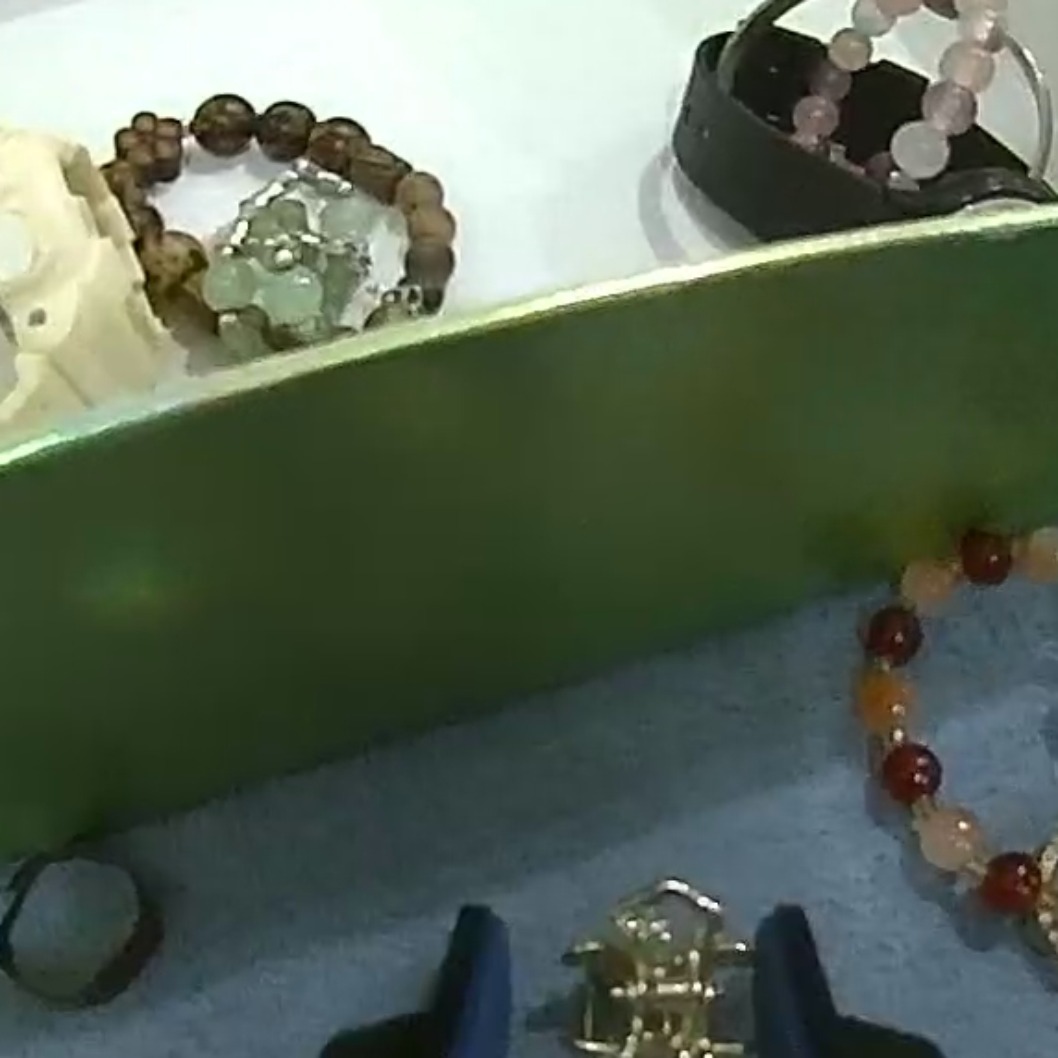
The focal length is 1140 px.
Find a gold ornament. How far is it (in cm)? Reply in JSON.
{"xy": [652, 1001], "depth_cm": 11.5}
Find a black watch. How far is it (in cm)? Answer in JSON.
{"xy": [738, 141], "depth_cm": 16.6}
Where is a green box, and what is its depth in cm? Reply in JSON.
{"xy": [289, 585], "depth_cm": 9.8}
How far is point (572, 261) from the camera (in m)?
0.179
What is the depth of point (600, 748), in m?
0.144
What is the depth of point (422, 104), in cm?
19.4
